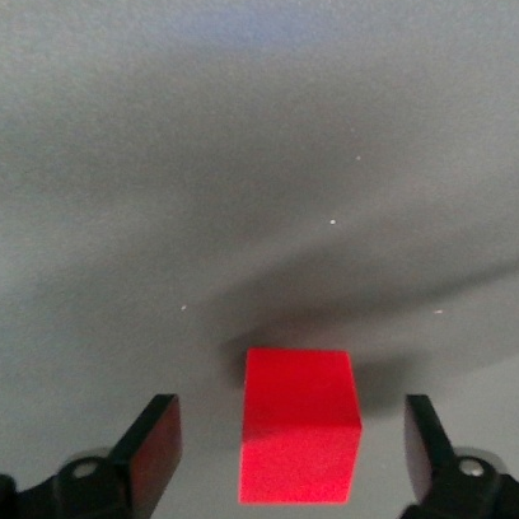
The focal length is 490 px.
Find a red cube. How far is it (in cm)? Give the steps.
Pixel: (298, 439)
Opposite edges: (298, 503), (304, 350)
Span in pixels = √((304 − 298)² + (503 − 350)²) = 153 px
Physical span ≈ 4.6 cm
Distance from the camera = focal length × physical span ÷ span in pixels = 490 × 4.6 ÷ 153 = 14.7 cm
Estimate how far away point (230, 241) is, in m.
0.14
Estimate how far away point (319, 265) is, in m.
0.15
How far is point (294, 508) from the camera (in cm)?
20.3
